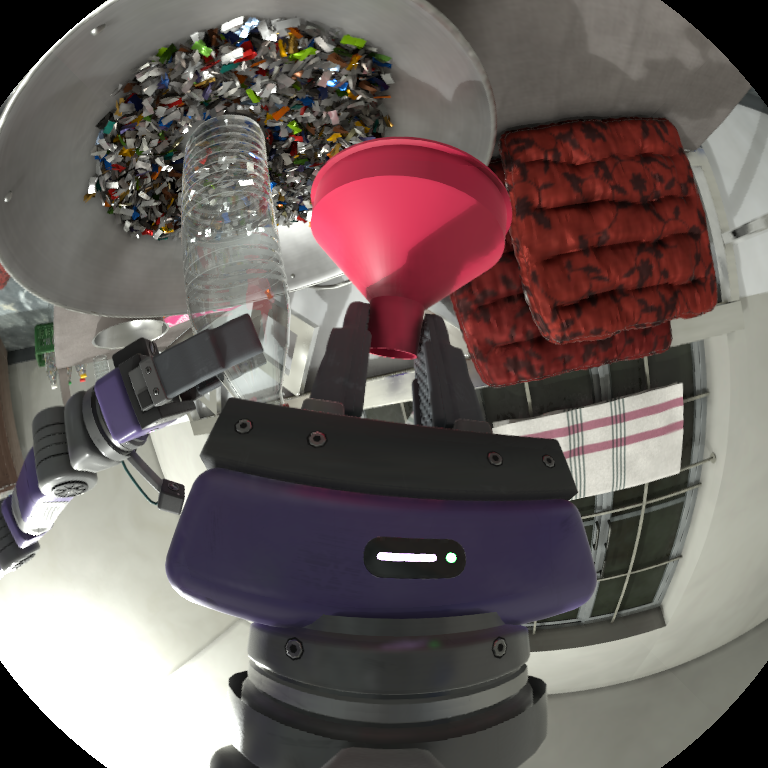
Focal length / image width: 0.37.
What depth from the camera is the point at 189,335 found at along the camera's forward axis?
2.893ft

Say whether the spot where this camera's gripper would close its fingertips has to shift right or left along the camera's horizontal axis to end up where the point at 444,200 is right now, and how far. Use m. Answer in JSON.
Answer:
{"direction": "right", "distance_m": 0.021}

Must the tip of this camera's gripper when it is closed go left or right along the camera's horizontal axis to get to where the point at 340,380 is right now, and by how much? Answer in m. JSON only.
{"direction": "left", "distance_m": 0.019}

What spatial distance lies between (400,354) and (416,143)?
109mm

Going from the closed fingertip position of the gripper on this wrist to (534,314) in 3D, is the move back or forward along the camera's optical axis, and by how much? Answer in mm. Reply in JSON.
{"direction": "forward", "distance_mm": 233}

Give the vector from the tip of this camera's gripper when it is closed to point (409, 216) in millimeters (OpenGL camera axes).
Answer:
(6, 42, 44)

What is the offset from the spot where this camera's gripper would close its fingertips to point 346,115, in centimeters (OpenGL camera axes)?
(-4.1, 23.3, -3.8)

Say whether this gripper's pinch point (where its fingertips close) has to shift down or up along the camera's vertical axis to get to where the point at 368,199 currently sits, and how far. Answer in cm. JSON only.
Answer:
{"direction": "up", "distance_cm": 5.1}

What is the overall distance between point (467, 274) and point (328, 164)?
92mm

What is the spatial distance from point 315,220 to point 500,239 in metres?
0.096

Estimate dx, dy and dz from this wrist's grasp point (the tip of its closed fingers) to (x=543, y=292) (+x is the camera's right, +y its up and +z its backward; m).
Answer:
(0.223, 0.102, -0.199)

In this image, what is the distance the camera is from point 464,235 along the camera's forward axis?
0.114 m

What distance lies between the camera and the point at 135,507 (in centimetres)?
131.8

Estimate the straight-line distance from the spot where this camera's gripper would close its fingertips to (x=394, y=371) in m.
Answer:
0.556

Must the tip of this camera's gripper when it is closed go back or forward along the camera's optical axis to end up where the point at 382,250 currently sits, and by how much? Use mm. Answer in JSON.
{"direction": "back", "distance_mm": 32}

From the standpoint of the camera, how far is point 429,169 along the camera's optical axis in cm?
9.4

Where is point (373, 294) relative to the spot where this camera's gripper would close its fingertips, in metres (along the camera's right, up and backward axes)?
(-0.010, 0.016, 0.013)

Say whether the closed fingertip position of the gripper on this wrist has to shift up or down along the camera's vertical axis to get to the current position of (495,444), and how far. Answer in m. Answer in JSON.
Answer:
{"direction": "down", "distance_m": 0.044}

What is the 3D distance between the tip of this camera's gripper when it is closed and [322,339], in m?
0.658

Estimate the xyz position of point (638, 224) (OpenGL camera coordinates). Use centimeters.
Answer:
(36.9, 23.1, -24.9)
